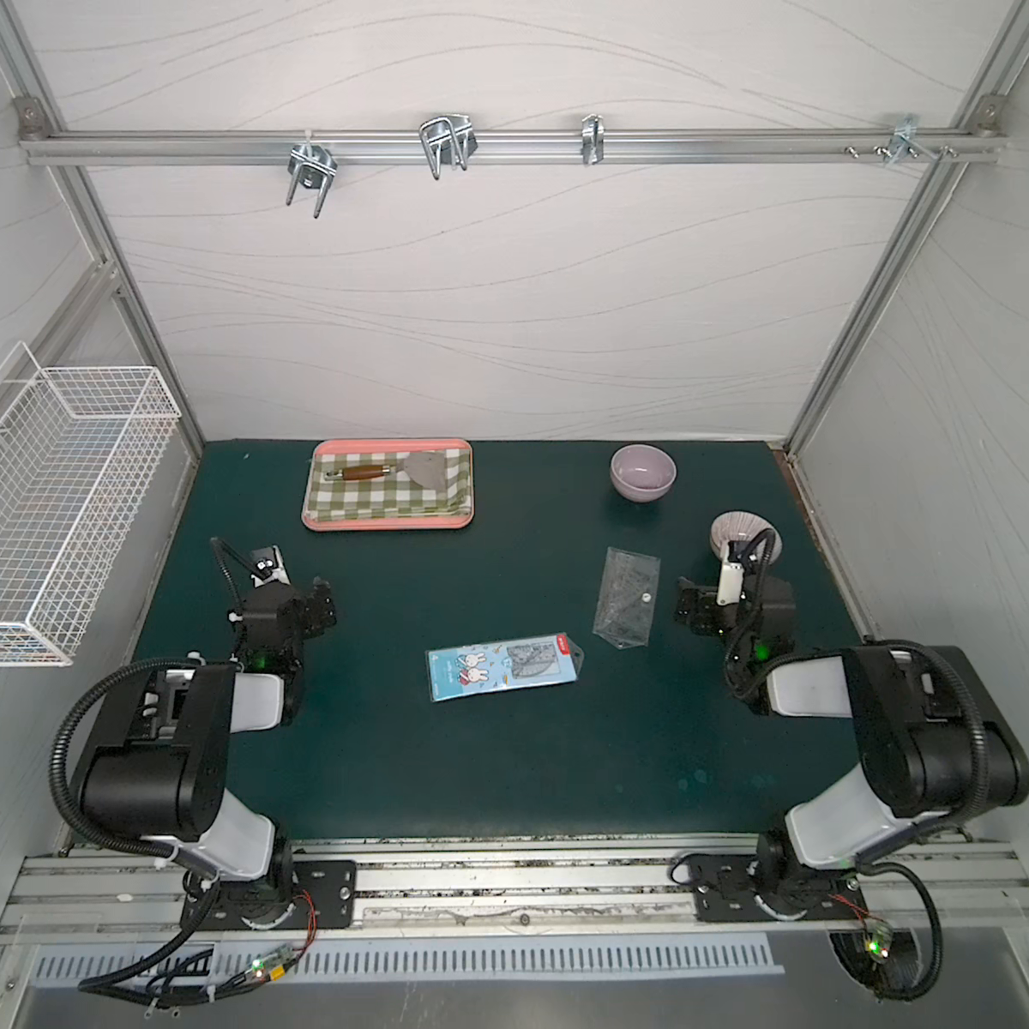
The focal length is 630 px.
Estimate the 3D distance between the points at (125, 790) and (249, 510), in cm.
71.9
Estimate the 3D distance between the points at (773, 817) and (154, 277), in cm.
112.9
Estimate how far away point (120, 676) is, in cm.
47.3
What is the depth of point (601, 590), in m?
1.034
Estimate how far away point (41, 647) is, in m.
0.571
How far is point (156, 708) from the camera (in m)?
0.523
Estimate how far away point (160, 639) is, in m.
0.975
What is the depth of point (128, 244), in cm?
94.4
